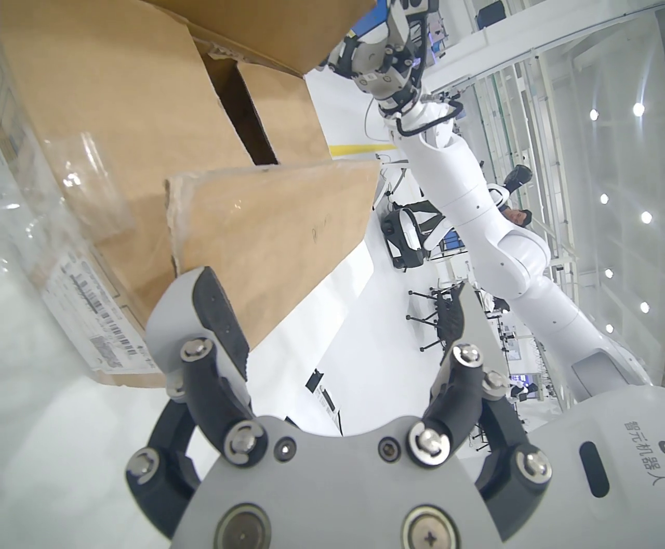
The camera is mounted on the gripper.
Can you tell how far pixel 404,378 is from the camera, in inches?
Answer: 102.5 in
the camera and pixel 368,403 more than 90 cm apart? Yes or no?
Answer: yes
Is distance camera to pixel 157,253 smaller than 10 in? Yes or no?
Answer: yes
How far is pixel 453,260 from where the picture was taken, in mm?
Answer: 5050 mm
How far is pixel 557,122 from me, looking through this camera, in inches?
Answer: 219.9 in
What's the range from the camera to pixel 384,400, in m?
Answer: 2.156 m
